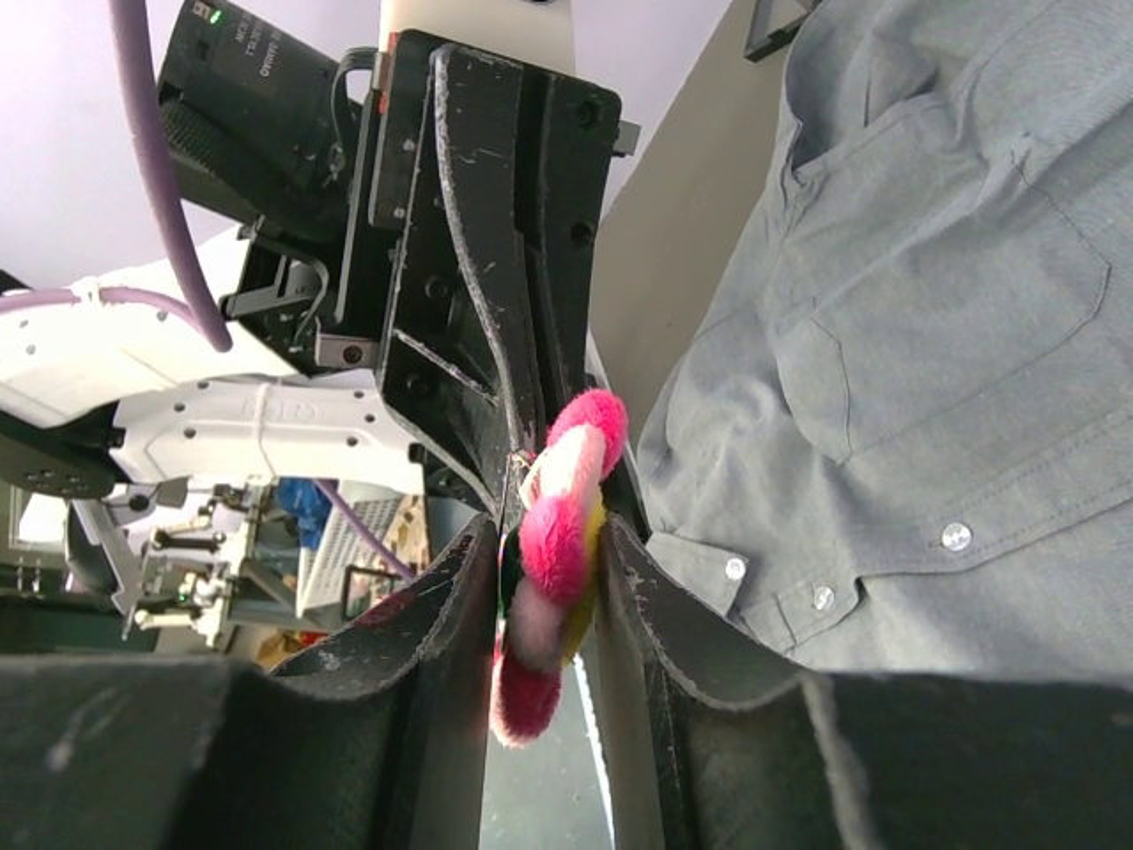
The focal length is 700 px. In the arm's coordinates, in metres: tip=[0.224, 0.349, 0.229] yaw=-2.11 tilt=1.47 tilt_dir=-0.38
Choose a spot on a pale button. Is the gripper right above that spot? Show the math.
Pale button: at (958, 535)
Going straight down, the gripper lands at: (1057, 636)
Offset right in the picture ≈ -0.024 m
Offset up in the picture ≈ 0.046 m
Picture right, in the arm's axes = (cos(yaw), sin(yaw)) = (cos(-2.11), sin(-2.11)) = (-0.513, -0.858)
Picture up, in the arm's axes = (-sin(yaw), cos(yaw)) = (0.858, -0.513)
Move = offset right · picture right + offset up · picture up = -0.024 · (-0.513, -0.858) + 0.046 · (0.858, -0.513) = (0.052, -0.003) m
Target = tip + move = (0.224, 0.349) + (0.052, -0.003) = (0.276, 0.346) m
Distance to move = √(0.052² + (-0.003)²) = 0.052 m
Lined up (within 0.02 m)? 0.052 ≥ 0.02, so no
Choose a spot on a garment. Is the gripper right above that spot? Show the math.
Garment: at (887, 450)
Going straight down, the gripper lands at: (1057, 636)
Offset right in the picture ≈ -0.040 m
Offset up in the picture ≈ 0.090 m
Picture right, in the arm's axes = (cos(yaw), sin(yaw)) = (cos(-2.11), sin(-2.11)) = (-0.513, -0.858)
Picture up, in the arm's axes = (-sin(yaw), cos(yaw)) = (0.858, -0.513)
Move = offset right · picture right + offset up · picture up = -0.040 · (-0.513, -0.858) + 0.090 · (0.858, -0.513) = (0.098, -0.012) m
Target = tip + move = (0.224, 0.349) + (0.098, -0.012) = (0.322, 0.337) m
Distance to move = √(0.098² + (-0.012)²) = 0.099 m
Lined up (within 0.02 m)? 0.099 ≥ 0.02, so no
